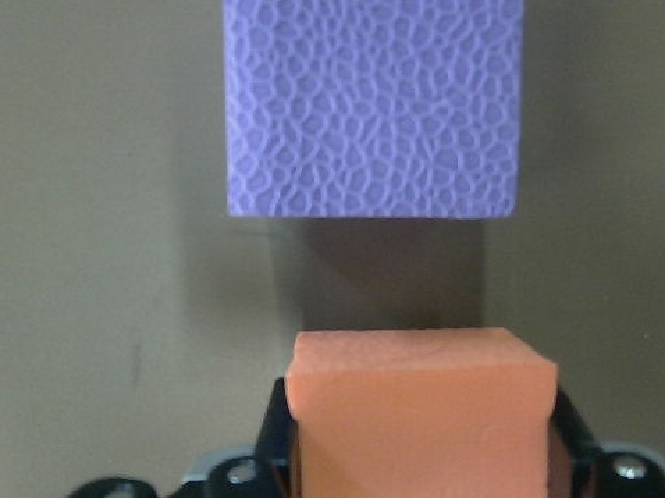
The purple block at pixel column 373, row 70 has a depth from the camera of 5.0in.
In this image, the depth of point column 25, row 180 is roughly 7.5in.
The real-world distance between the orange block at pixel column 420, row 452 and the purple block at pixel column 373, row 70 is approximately 3.1in.
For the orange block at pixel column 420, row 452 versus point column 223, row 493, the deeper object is the orange block at pixel column 420, row 452.
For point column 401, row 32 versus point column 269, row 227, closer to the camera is point column 401, row 32.
